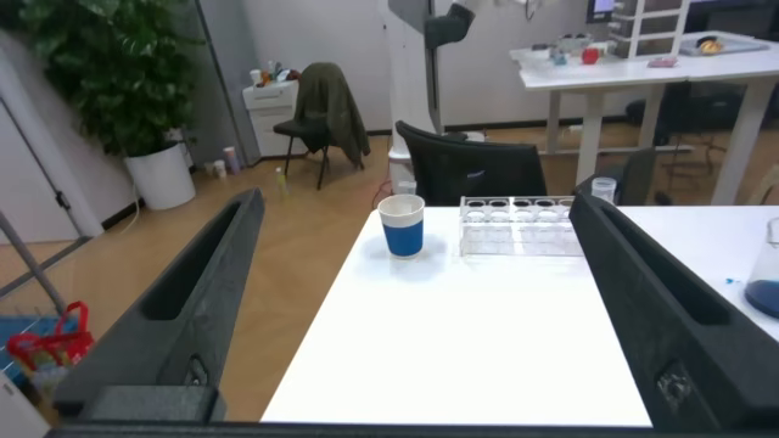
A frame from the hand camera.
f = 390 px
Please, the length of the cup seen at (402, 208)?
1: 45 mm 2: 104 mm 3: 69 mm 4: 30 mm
2
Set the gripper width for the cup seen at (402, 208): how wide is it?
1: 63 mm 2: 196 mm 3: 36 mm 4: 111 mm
1
